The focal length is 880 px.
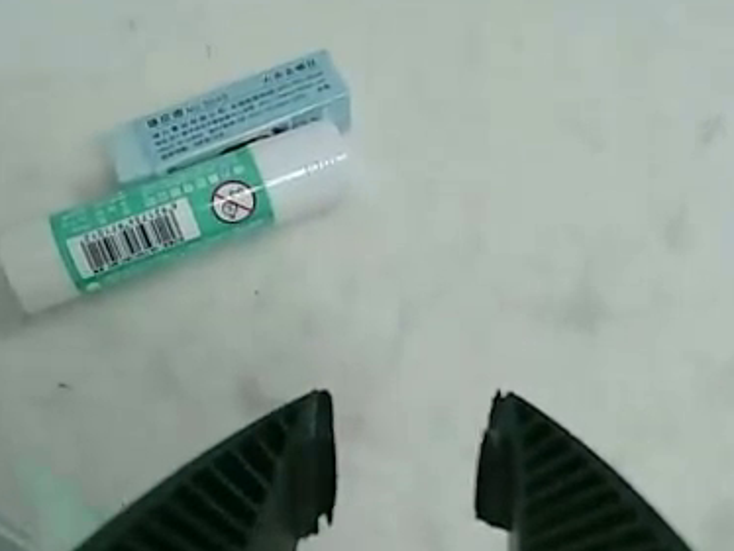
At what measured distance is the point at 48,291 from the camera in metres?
0.205

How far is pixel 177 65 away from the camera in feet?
0.846

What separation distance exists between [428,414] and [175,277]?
0.073 m

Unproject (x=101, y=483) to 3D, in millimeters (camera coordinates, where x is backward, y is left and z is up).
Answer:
(-204, 61, -48)

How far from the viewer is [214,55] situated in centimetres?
25.9

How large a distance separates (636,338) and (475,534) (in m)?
0.064

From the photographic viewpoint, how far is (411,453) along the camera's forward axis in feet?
0.678

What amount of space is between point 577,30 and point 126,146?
0.443 feet

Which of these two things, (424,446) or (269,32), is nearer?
(424,446)

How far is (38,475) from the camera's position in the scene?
0.204 metres

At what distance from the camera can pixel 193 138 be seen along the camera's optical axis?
215mm

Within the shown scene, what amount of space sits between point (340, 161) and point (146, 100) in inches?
2.81

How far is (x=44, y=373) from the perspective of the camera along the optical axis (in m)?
0.215

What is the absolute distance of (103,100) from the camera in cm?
25.3

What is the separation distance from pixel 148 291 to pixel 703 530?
0.474ft

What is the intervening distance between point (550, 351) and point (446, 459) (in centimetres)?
3.8

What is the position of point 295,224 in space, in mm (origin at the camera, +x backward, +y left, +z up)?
(-234, 19, 13)

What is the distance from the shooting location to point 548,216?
0.234 m

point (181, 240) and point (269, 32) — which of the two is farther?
point (269, 32)

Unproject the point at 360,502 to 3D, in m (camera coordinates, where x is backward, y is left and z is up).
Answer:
(-0.202, 0.002, -0.052)
